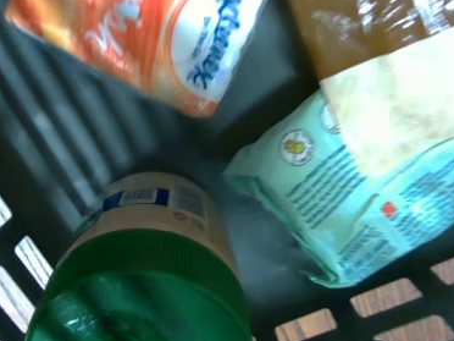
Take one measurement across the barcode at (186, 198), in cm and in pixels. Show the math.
Real size ≈ 1.1 cm
Opposite edges: (175, 194), (203, 206)
Apparent size = √((203 − 175)² + (206 − 194)²) = 30 px
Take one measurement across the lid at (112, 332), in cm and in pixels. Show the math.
Real size ≈ 5.5 cm
Opposite edges: (28, 332), (249, 332)
Apparent size = 249 − 28 = 221 px
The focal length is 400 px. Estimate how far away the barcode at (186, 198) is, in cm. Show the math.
Depth = focal length × real size ÷ apparent size = 400 × 1.1 ÷ 30 = 14.7 cm
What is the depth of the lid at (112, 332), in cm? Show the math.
Depth = focal length × real size ÷ apparent size = 400 × 5.5 ÷ 221 = 10.0 cm
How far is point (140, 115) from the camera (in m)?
0.16
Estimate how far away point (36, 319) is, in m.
0.10
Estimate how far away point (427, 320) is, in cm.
15.1
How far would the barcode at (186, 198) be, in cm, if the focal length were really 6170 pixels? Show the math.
Depth = focal length × real size ÷ apparent size = 6170 × 1.1 ÷ 30 = 226.2 cm
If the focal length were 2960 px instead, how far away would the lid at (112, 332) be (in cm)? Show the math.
Depth = focal length × real size ÷ apparent size = 2960 × 5.5 ÷ 221 = 73.7 cm
